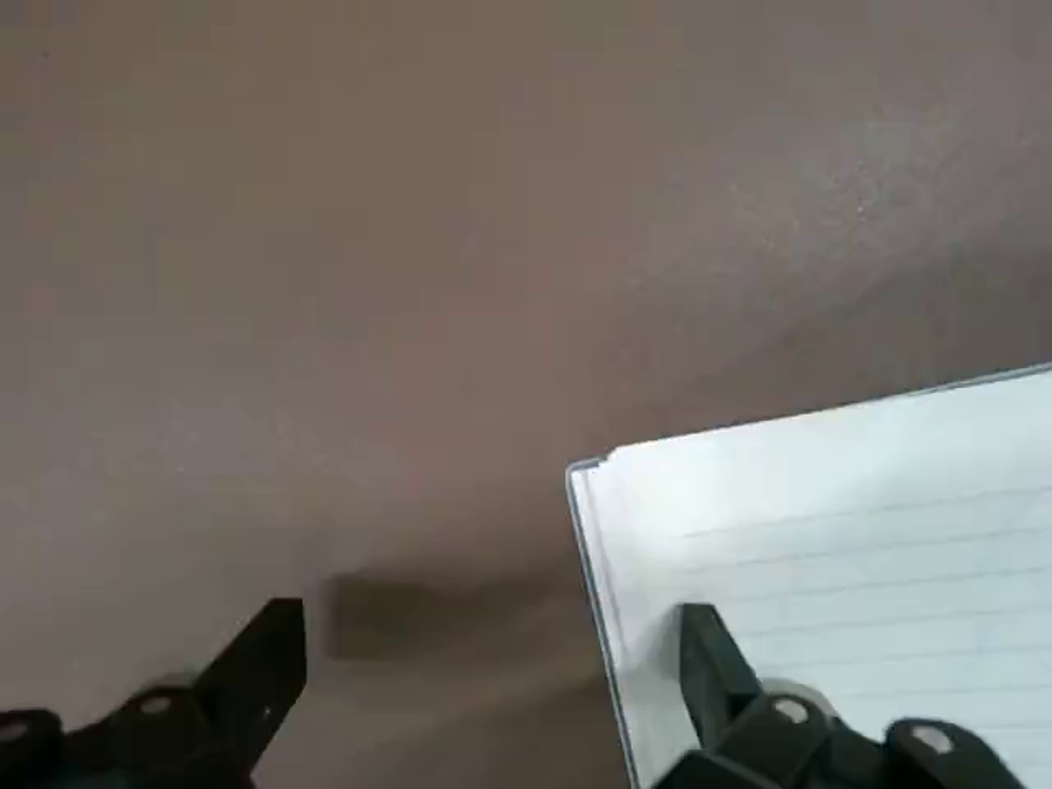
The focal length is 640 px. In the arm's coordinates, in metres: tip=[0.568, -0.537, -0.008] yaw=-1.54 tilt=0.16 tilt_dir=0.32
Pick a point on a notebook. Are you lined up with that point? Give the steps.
Notebook: pixel (867, 543)
Where the gripper would land: (495, 610)
Gap right in the picture ≈ 0.083 m
Gap up in the picture ≈ 0.019 m
Picture right, in the arm's axes = (cos(yaw), sin(yaw)) = (cos(-1.54), sin(-1.54)) = (0.031, -1.000)
Picture up, in the arm's axes = (-sin(yaw), cos(yaw)) = (1.000, 0.031)
Move = gap right × picture right + gap up × picture up = 0.083 × (0.031, -1.000) + 0.019 × (1.000, 0.031) = (0.022, -0.082) m
Goal = tip + move = (0.568, -0.537) + (0.022, -0.082) = (0.590, -0.619) m
Distance to move = √(0.022² + (-0.082)²) = 0.085 m
Lined up (within 0.02 m)? 0.085 ≥ 0.02, so no
